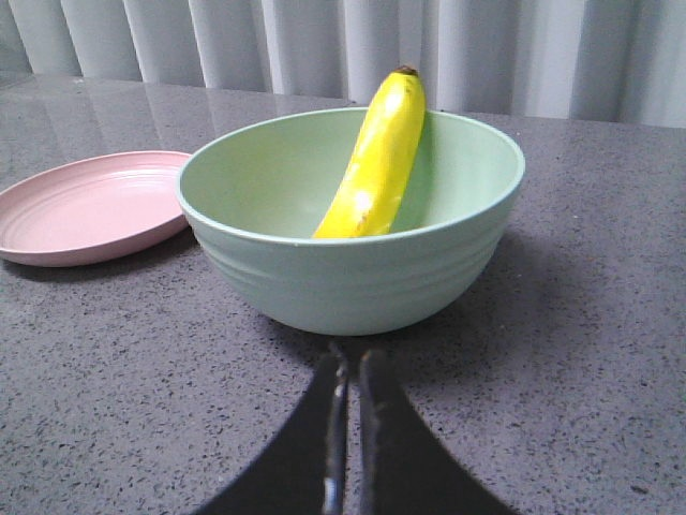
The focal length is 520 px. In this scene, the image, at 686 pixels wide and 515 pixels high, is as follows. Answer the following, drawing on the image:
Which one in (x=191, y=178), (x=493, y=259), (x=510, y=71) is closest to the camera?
(x=191, y=178)

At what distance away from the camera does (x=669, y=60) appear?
57.0 cm

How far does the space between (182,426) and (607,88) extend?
587 millimetres

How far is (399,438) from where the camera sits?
7.8 centimetres

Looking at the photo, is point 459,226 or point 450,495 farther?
point 459,226

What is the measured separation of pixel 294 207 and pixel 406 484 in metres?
0.331

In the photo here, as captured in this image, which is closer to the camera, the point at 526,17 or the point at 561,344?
the point at 561,344

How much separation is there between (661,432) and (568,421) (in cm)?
4.0

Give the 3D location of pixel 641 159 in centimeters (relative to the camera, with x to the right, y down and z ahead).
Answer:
(28.6, -8.4, 51.4)

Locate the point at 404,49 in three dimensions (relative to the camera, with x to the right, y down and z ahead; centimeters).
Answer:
(7.7, -26.5, 71.1)

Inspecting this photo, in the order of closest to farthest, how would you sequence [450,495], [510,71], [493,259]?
[450,495]
[493,259]
[510,71]

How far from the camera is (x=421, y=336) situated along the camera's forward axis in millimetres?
310

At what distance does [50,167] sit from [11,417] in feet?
1.334

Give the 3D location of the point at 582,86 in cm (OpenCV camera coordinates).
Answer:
(27.2, -18.5, 61.1)

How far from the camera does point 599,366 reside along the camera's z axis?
0.282 meters

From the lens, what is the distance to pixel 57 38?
99.0cm

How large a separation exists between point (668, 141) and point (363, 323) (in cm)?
45.6

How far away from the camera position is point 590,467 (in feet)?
0.754

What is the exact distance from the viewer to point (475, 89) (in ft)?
2.232

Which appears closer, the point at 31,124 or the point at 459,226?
the point at 459,226

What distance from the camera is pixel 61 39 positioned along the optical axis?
98.5 centimetres

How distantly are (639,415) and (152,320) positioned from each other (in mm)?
282

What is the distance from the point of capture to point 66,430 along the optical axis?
0.874 feet
